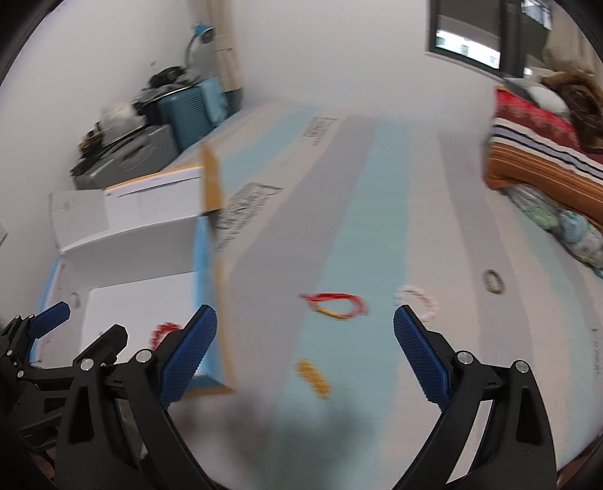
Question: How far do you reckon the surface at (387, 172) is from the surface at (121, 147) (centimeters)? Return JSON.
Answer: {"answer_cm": 95.9}

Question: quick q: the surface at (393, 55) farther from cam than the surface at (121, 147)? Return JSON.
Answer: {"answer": true}

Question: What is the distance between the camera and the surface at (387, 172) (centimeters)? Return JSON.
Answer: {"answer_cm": 66.2}

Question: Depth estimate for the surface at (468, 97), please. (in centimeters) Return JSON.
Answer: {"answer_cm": 72.9}

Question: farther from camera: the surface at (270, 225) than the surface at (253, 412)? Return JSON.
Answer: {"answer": true}

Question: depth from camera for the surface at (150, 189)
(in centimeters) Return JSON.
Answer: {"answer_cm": 47.0}

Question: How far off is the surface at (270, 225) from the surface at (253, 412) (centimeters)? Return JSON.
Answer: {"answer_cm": 35.4}

